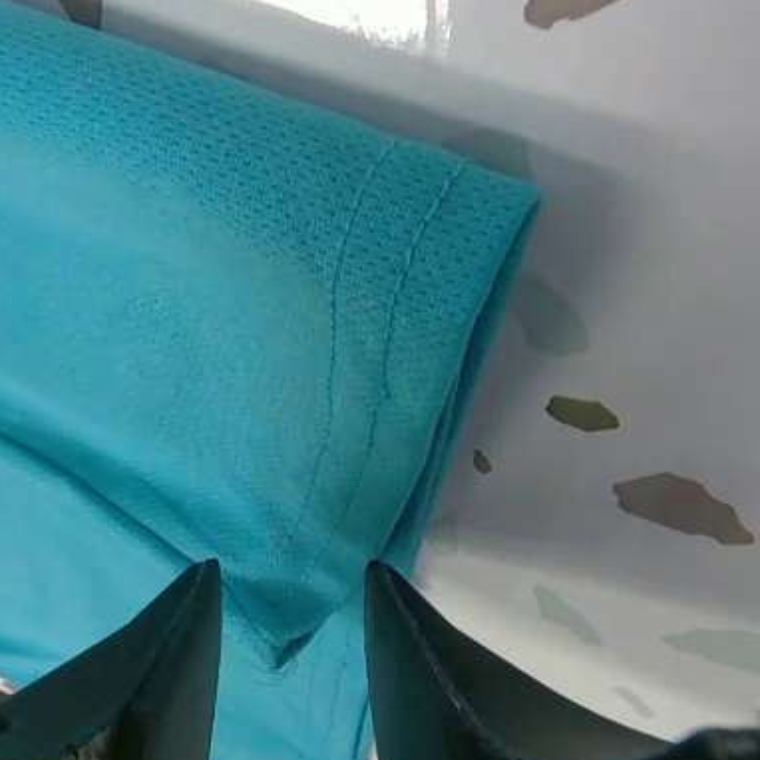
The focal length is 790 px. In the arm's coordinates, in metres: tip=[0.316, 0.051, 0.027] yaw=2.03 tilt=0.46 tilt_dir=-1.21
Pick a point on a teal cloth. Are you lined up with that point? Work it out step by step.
Teal cloth: at (40, 317)
Going straight down, the gripper lands at: (315, 538)
Error right in the image ~ -0.062 m
Error up in the image ~ 0.030 m
Image right, in the arm's axes = (cos(yaw), sin(yaw)) = (cos(2.03), sin(2.03)) = (-0.443, 0.896)
Image up, in the arm's axes = (-sin(yaw), cos(yaw)) = (-0.896, -0.443)
Move = error right * image right + error up * image up = -0.062 * (-0.443, 0.896) + 0.030 * (-0.896, -0.443) = (0.001, -0.069) m
Goal = tip + move = (0.316, 0.051) + (0.001, -0.069) = (0.317, -0.018) m
Length of the move = sqrt(0.001**2 + (-0.069)**2) = 0.069 m
Lined up (within 0.02 m)? 0.069 >= 0.02, so no
